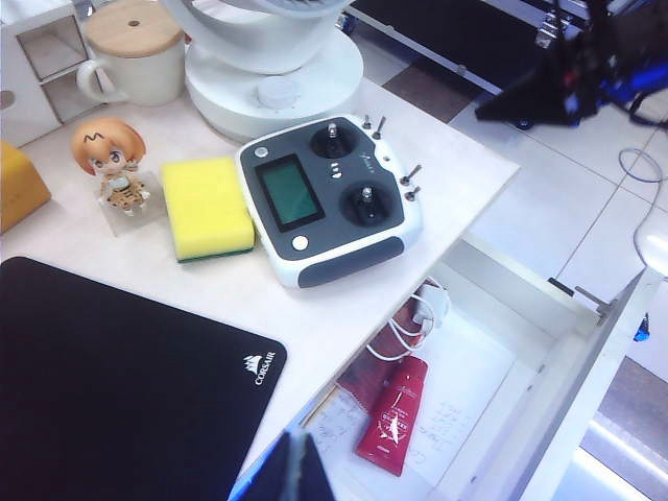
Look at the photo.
Q: would 26 inches of forward travel leave the gripper short of the white-and-navy remote controller
A: No
Q: would 20 inches of forward travel leave the gripper short of the cleaning sponge
A: No
Q: would 20 inches of forward travel leave the gripper short of the small orange-haired figurine
A: No
Q: would 8.8 inches of forward travel leave the gripper short of the red tube
A: Yes
Q: If you want to line up with the red tube, is it a left or a right move?
A: right
Q: For the next grasp on the cleaning sponge, shift left or shift right?
A: left
Q: Which way should the end effector shift to line up with the small orange-haired figurine, left or right?
A: left
